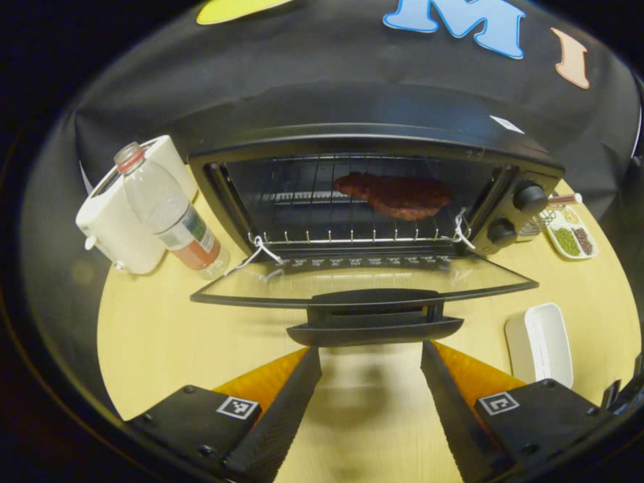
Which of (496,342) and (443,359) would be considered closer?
(443,359)

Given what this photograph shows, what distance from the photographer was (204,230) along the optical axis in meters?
0.230

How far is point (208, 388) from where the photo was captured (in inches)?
7.80

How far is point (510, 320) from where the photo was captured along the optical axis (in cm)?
18.9

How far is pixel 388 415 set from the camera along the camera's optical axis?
0.539 ft

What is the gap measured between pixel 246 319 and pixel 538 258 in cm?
42.9

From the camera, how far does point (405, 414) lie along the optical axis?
16.1cm

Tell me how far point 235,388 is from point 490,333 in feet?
0.871

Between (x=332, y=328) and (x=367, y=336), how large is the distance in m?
0.020

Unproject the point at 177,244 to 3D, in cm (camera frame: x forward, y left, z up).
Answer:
(19.9, 14.5, -0.3)

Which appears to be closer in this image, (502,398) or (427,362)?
(502,398)

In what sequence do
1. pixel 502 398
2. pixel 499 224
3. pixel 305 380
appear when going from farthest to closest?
pixel 499 224 → pixel 305 380 → pixel 502 398

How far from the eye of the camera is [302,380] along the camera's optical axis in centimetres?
10.4

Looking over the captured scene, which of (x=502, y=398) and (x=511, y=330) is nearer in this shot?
(x=502, y=398)

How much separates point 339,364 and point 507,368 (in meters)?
0.199

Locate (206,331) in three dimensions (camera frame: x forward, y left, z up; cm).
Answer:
(24.4, 15.1, -12.3)

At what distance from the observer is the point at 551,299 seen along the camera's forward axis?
196mm

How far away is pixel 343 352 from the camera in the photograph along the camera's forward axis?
0.216m

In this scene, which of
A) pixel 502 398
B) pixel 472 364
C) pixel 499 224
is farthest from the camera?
pixel 499 224

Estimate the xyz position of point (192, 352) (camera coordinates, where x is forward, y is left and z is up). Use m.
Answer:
(0.228, 0.173, -0.154)

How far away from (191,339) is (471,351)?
336 millimetres

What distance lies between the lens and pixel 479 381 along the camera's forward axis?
70mm

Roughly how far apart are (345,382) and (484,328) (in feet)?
0.566
